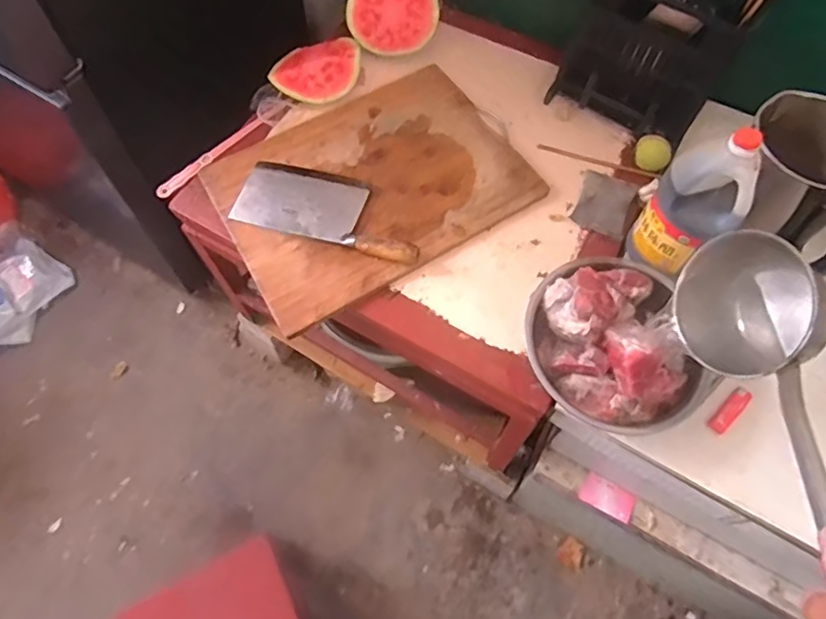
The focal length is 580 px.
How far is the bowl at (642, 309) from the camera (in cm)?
79.6
